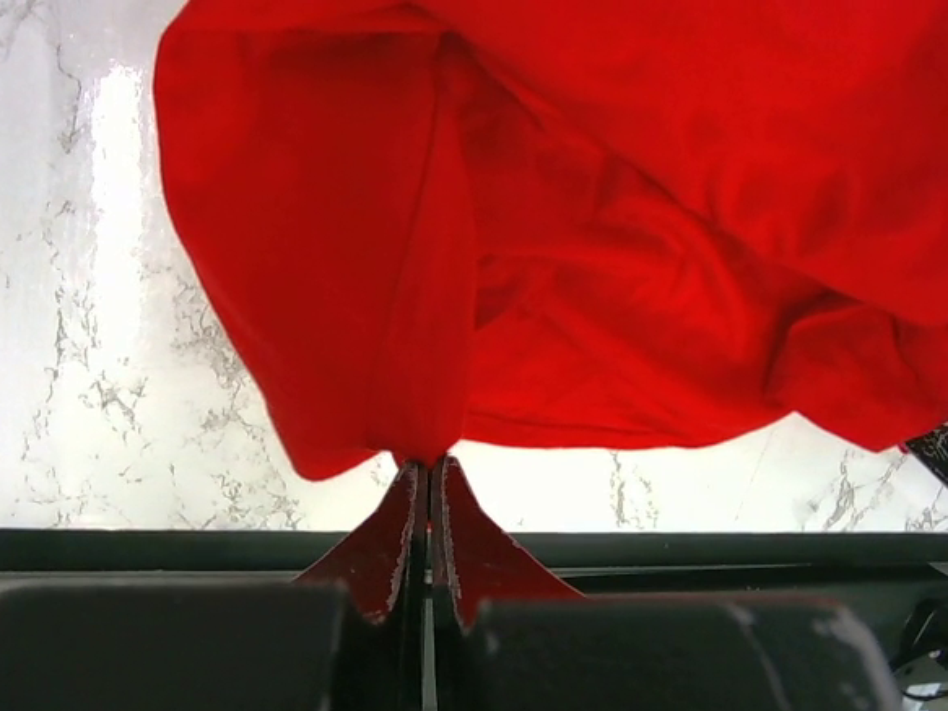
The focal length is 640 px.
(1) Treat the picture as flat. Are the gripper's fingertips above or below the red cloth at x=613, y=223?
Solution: below
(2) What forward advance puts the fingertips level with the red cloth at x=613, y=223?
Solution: ~132 mm
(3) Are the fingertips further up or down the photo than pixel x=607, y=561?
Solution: up
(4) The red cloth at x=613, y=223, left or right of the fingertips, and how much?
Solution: right by 72 mm
